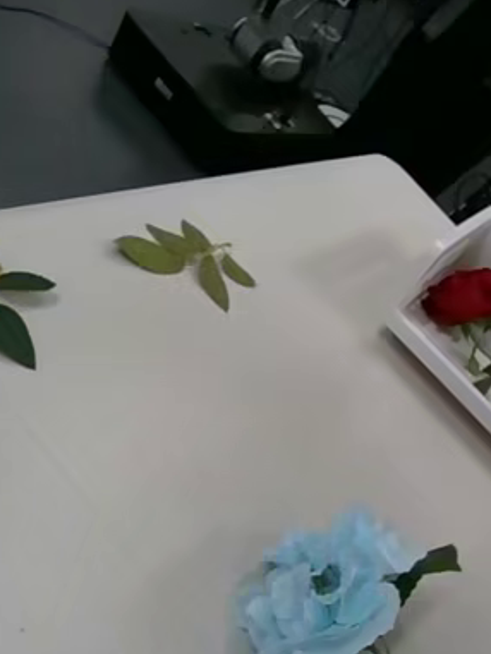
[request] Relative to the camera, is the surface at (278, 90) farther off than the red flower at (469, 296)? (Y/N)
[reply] Y
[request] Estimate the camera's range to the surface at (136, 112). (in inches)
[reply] Depth: 93.5 in.
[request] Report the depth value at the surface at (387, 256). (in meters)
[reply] 0.935 m, roughly.
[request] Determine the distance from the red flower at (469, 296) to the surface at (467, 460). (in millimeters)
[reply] Straight line: 224 mm.
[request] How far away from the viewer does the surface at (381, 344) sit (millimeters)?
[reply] The camera is 782 mm from the surface at (381, 344).
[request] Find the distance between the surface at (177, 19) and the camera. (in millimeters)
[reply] It's 2511 mm away.
